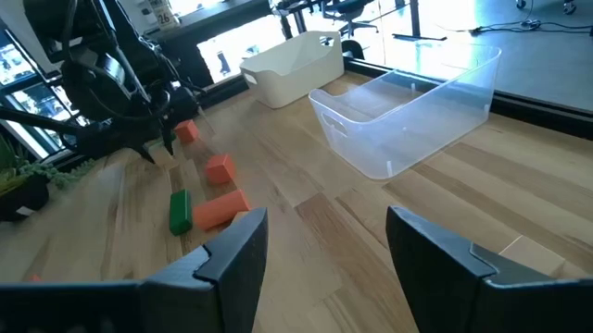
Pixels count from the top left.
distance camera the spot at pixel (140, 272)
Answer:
34 centimetres
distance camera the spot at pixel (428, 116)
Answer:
32 centimetres
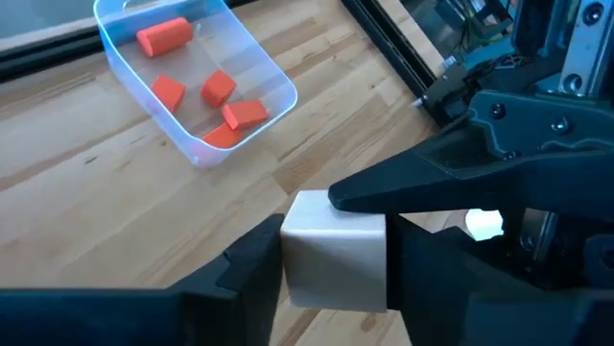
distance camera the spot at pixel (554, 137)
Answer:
11 centimetres
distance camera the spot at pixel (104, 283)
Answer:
29 centimetres
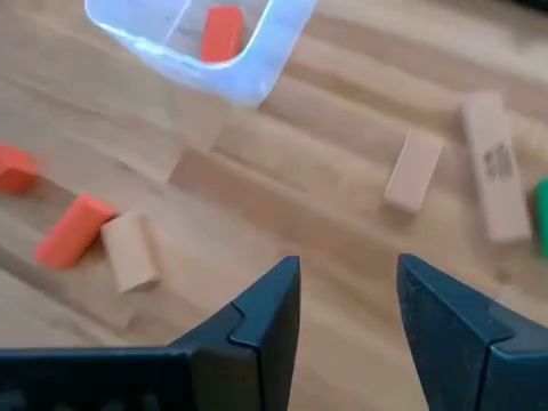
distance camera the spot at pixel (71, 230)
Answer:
33 centimetres
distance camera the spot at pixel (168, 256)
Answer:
33 centimetres
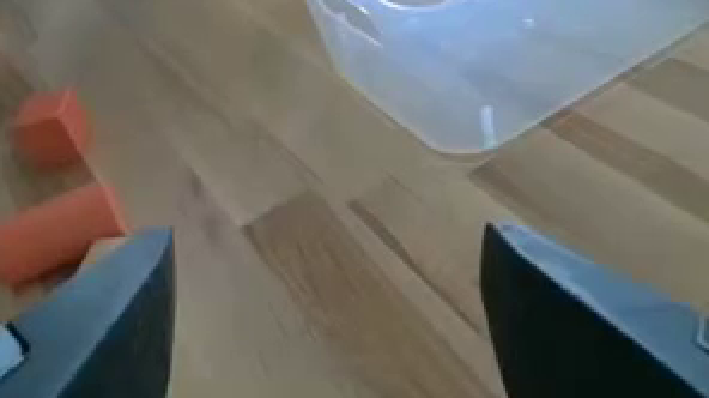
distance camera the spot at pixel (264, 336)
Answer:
30 centimetres
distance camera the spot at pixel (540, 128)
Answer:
36 centimetres
